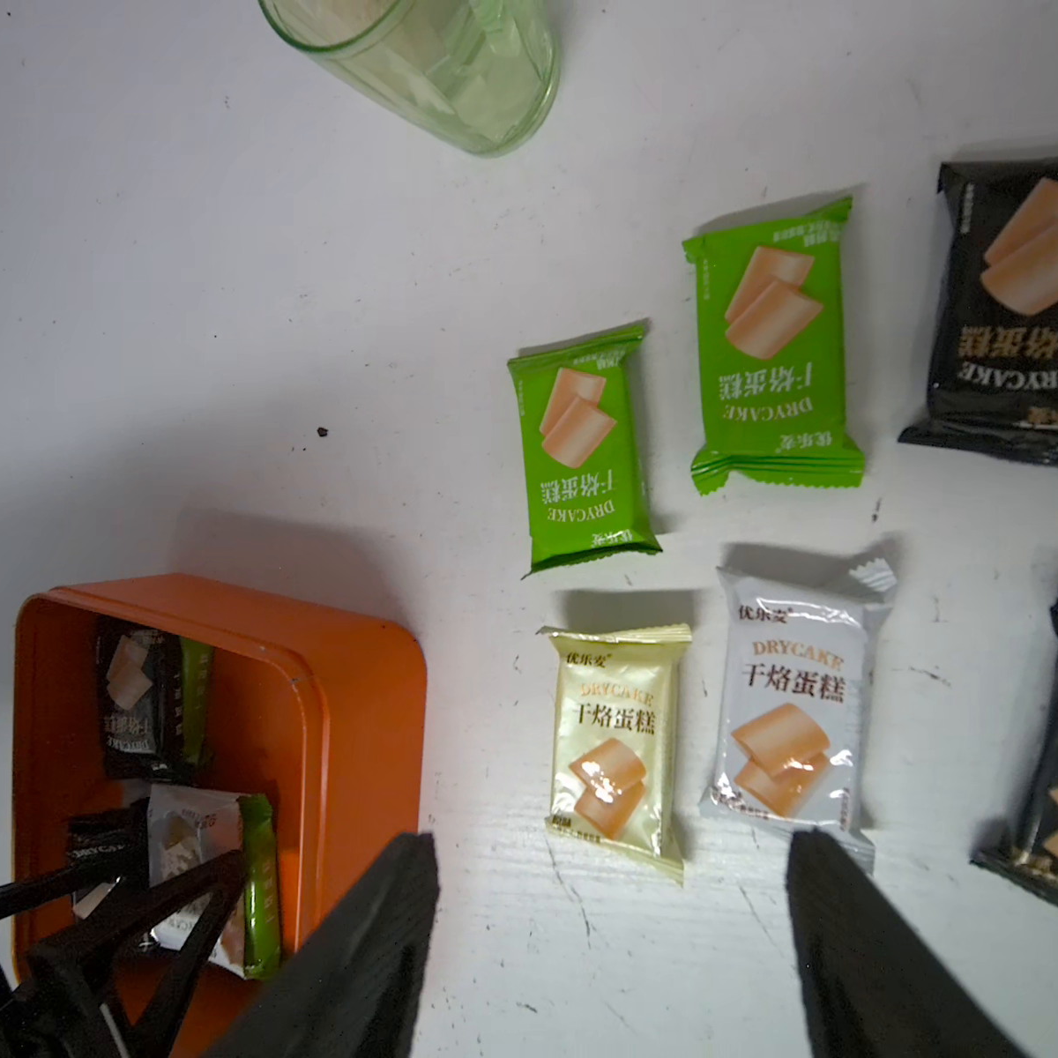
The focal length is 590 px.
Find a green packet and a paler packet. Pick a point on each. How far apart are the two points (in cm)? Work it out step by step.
Green packet: at (771, 292), depth ~ 18.5 cm
Paler packet: at (618, 689), depth ~ 20.7 cm
Offset in the image plane ~ 13.0 cm
Depth offset = 20.7 - 18.5 = 2.2 cm
Total distance = sqrt(offset in the image plane**2 + depth offset**2) = sqrt(13.0**2 + 2.2**2) = 13.2 cm
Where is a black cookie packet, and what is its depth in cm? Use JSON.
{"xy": [1054, 218], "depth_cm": 15.6}
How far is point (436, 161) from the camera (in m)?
0.246
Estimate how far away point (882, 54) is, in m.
0.184
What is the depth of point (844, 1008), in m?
0.079
